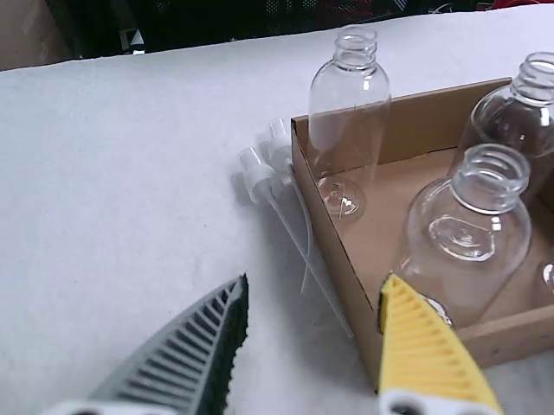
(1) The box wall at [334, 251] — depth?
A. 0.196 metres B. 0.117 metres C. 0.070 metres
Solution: A.
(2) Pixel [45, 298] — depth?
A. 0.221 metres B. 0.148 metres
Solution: A.
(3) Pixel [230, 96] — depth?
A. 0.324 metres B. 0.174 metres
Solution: A.
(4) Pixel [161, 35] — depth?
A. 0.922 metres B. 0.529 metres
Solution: B.
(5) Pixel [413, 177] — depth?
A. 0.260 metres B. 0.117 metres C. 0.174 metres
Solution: A.
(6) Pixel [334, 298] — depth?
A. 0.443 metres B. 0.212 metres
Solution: B.
